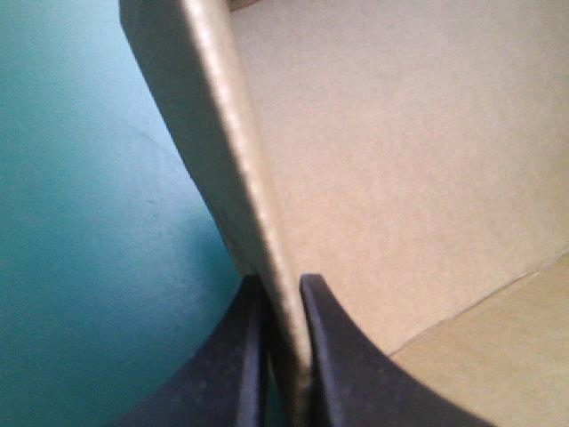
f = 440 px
Please give distance of the surface at (x=63, y=379) from the surface at (x=478, y=140). No need to be exact. Don't use digits. Twenty-six centimetres.
depth of the surface at (x=478, y=140)
No need to be exact. Don't use digits. Twenty centimetres.
Between the surface at (x=67, y=317) and the surface at (x=443, y=274), what's the distance? No need to be exact. Don't use digits. Twenty-two centimetres.
Give me the direct distance from the surface at (x=467, y=148) to the surface at (x=196, y=255). No need to be exact. Don't use digits. Eighteen centimetres.
How far away does the surface at (x=443, y=274) sit from the point where this was shot? No need to be exact. Don't use digits. Twenty centimetres.
Estimate the camera's range to the surface at (x=67, y=317). No need to be exact. Don't use digits. Twenty-seven centimetres.
Depth estimate for the surface at (x=63, y=379), please. No need to be exact. Don't use digits. Twenty-six centimetres.
The surface at (x=467, y=148) — depth? No need to be exact. Don't use digits. Twenty centimetres.
